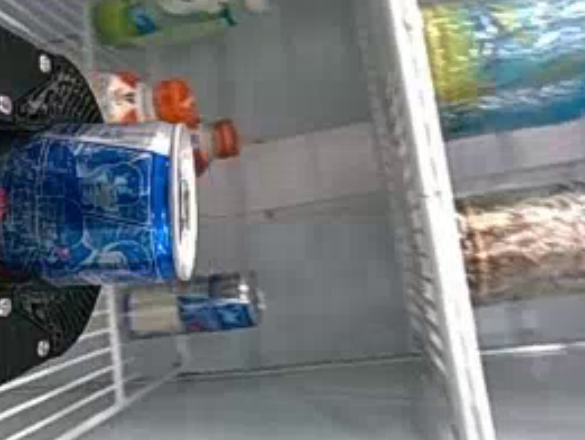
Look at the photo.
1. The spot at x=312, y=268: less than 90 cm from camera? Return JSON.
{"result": true}
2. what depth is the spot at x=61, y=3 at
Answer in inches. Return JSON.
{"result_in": 17.4}
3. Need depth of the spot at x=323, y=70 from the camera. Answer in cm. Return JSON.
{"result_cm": 60.8}
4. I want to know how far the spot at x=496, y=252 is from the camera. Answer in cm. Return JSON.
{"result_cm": 27.8}
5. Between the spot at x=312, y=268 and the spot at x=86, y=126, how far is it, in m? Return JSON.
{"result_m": 0.460}
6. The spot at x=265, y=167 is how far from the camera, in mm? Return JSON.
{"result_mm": 603}
